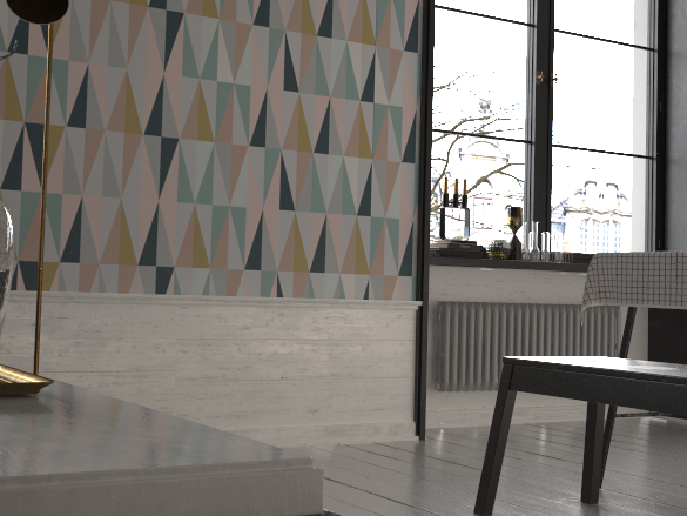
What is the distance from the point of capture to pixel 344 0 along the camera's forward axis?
4.36 meters

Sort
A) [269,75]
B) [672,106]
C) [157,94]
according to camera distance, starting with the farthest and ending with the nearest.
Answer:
[672,106], [269,75], [157,94]

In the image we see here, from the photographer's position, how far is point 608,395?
2710mm

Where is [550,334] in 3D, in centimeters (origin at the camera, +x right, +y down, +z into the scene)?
(102, 37, 522)

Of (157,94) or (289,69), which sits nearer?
(157,94)

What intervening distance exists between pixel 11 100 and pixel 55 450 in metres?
3.04

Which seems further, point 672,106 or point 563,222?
point 563,222

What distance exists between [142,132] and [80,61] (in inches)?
13.6

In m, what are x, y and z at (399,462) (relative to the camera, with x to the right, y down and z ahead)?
(0.21, 0.76, 3.91)

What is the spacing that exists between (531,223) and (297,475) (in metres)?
4.53

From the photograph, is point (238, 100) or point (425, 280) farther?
point (425, 280)

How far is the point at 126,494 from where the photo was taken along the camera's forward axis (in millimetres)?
715

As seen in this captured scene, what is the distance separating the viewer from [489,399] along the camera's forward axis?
5.15 meters

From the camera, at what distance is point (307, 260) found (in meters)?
4.25

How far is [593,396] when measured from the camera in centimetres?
275

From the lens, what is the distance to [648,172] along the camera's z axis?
5724mm

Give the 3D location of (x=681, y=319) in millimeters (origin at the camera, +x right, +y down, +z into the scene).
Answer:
(1767, 317, 5594)

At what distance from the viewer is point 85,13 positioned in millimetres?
3734

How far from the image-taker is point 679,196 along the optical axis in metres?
5.63

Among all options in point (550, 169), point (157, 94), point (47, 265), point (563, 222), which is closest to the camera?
point (47, 265)

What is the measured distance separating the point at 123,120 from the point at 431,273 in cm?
178

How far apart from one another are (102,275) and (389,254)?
1.29 meters

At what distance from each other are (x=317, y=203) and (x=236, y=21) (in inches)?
31.7
